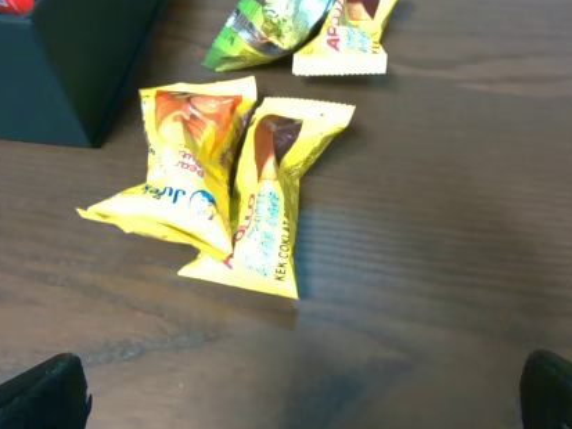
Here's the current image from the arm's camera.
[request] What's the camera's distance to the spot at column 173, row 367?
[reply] 18.6 centimetres
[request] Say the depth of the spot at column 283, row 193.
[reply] 20.3 centimetres
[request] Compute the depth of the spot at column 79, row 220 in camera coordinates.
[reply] 22.3 centimetres
